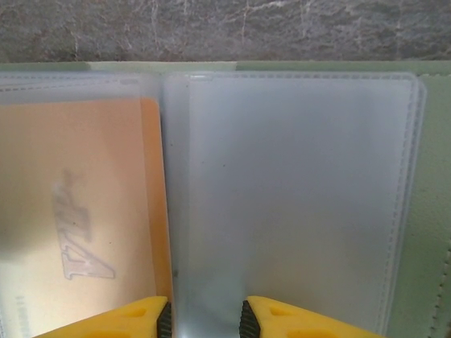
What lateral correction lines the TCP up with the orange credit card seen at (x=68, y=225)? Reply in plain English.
Roughly 0.041 metres to the left for the orange credit card seen at (x=68, y=225).
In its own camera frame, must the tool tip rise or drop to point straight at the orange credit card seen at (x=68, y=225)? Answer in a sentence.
That's a move up.
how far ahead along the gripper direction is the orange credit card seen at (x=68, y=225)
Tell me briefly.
0.009 metres more.
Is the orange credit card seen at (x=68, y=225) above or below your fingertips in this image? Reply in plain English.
In the image, the orange credit card seen at (x=68, y=225) is above the fingertips.
